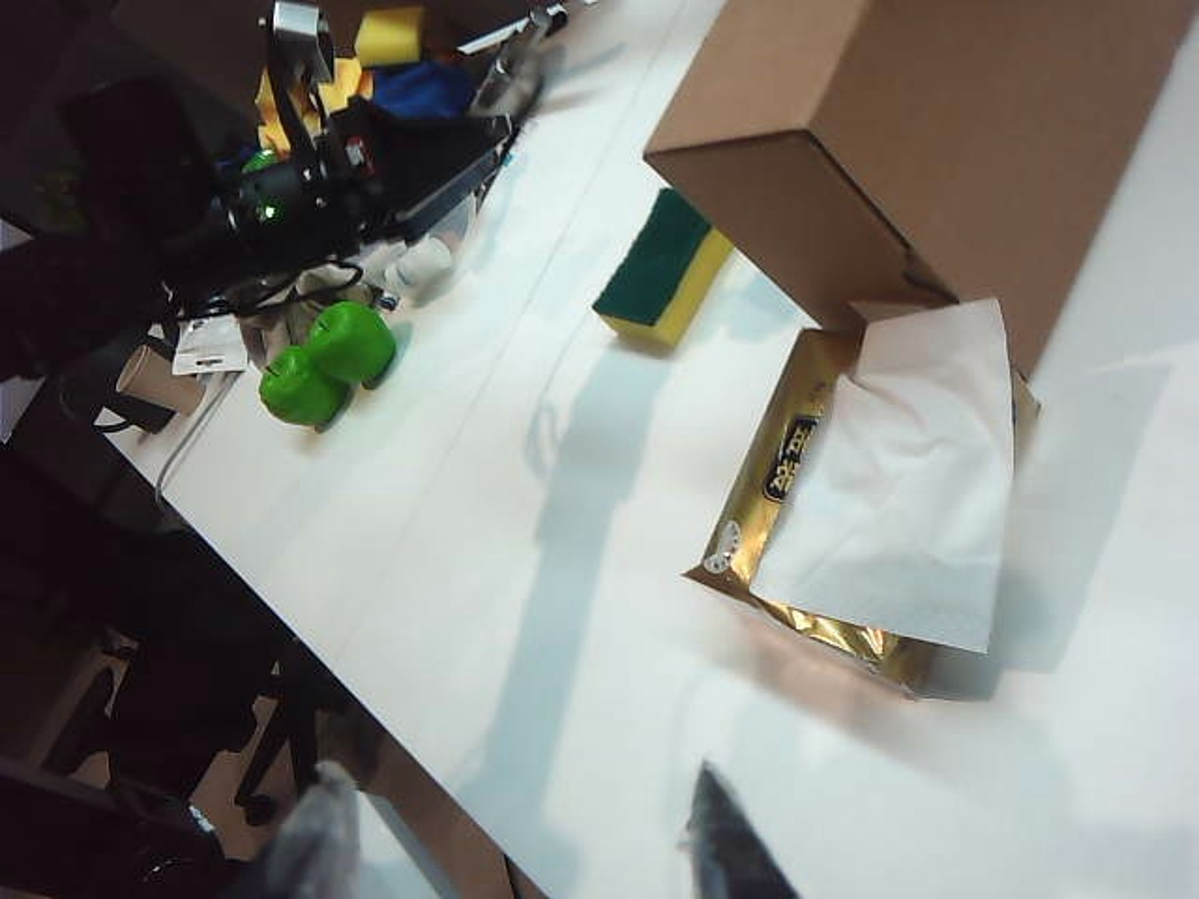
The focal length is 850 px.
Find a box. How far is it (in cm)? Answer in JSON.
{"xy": [918, 150], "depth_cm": 30.1}
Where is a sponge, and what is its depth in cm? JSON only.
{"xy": [656, 291], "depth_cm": 55.3}
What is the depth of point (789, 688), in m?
0.39
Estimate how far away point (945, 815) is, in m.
0.32
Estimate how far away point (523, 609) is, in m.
0.54
